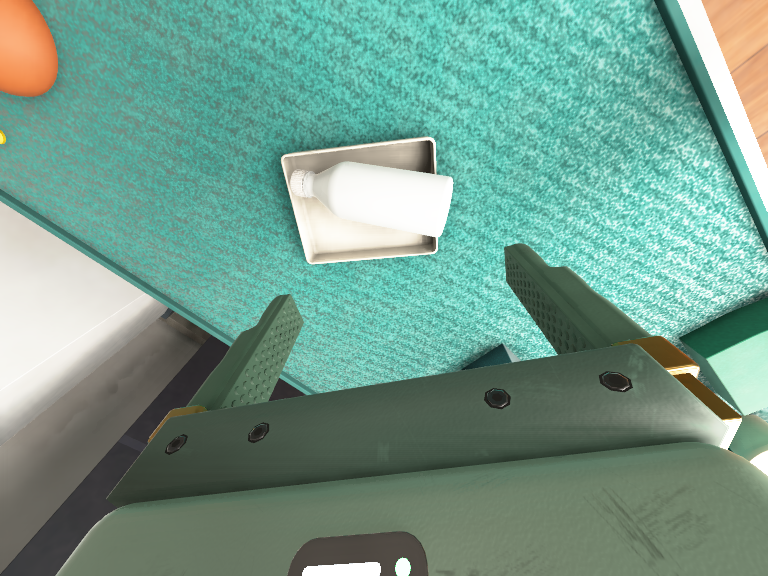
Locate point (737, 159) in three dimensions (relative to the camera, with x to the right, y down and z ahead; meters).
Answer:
(0.417, -0.152, 0.344)

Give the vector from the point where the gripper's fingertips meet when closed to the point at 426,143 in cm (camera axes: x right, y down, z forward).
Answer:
(4.6, -17.5, 20.1)

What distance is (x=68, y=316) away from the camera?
0.71m

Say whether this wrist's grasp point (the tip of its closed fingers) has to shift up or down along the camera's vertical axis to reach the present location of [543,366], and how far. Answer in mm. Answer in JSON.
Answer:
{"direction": "down", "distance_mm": 16}

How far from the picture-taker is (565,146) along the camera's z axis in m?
0.35

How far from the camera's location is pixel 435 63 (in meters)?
0.32

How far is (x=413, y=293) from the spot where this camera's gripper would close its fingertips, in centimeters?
31.1

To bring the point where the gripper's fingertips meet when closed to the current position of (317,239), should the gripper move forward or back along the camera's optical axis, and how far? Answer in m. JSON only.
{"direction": "forward", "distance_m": 0.267}

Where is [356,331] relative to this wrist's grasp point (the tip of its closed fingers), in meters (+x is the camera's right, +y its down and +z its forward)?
(-0.053, 0.075, 0.349)

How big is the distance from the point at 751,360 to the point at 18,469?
177.8cm

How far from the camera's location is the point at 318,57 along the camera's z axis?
0.32m

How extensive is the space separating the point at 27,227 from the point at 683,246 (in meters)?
1.41

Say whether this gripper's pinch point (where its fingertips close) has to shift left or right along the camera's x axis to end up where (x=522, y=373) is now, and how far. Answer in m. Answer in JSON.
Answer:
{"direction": "right", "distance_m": 0.022}

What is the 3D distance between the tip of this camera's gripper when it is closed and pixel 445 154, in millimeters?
276

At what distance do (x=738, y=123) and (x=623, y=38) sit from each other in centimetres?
23.9

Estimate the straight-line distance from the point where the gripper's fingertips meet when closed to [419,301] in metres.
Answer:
0.32

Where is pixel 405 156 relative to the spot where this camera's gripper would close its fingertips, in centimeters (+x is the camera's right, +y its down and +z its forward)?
(2.1, -16.3, 20.9)

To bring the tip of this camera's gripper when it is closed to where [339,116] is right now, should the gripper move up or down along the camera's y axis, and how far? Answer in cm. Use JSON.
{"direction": "up", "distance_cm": 20.4}

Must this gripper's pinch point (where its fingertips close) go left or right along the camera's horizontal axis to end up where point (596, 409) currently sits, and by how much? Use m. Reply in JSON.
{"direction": "right", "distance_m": 0.030}

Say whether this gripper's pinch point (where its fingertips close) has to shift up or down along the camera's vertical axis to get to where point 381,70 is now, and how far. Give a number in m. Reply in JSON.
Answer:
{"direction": "up", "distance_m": 0.241}
